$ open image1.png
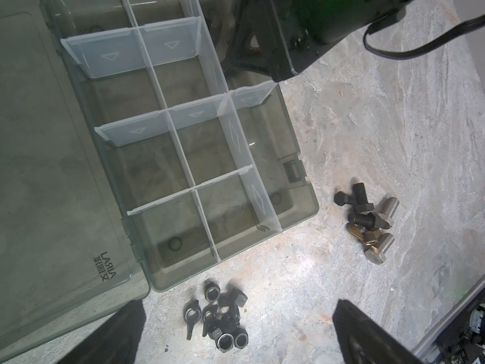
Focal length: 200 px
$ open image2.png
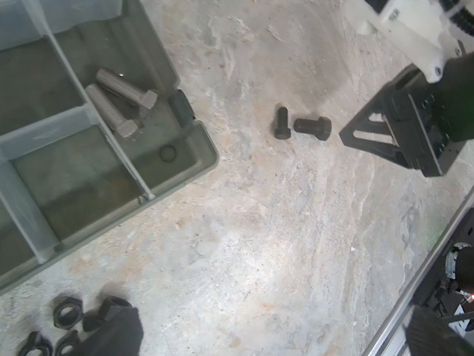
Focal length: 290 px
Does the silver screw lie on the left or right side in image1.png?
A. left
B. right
B

